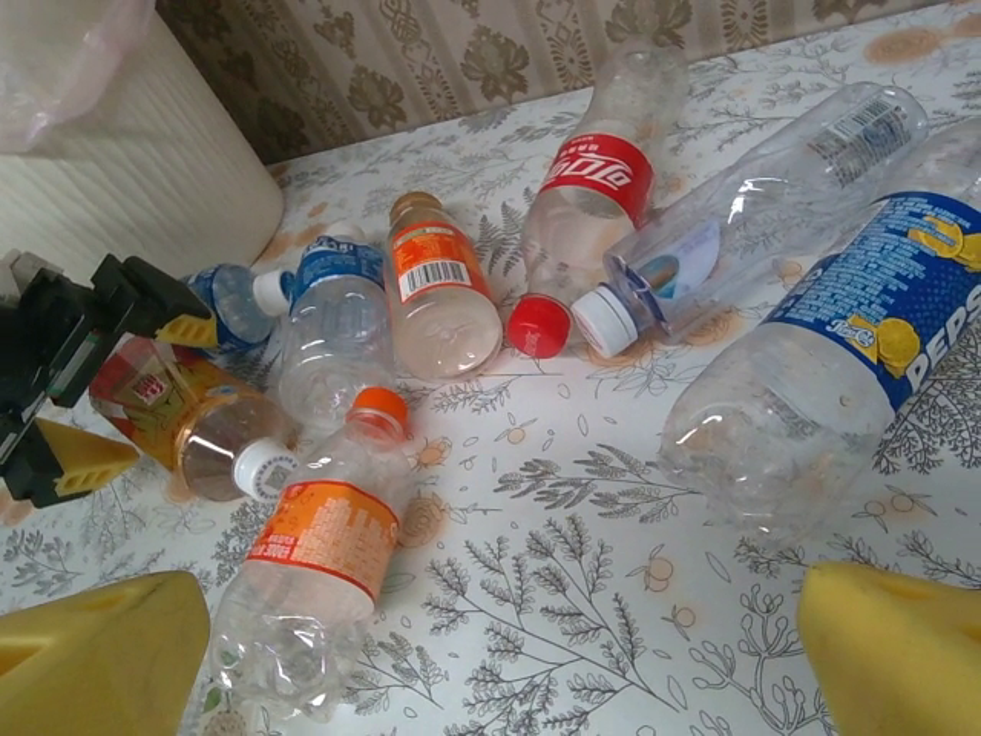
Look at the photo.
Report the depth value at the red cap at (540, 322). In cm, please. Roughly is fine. 29 centimetres.
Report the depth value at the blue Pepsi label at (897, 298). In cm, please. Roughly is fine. 20 centimetres.
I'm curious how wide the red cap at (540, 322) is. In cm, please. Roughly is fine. 3 centimetres.
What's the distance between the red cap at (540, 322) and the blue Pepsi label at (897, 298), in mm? 144 millimetres.
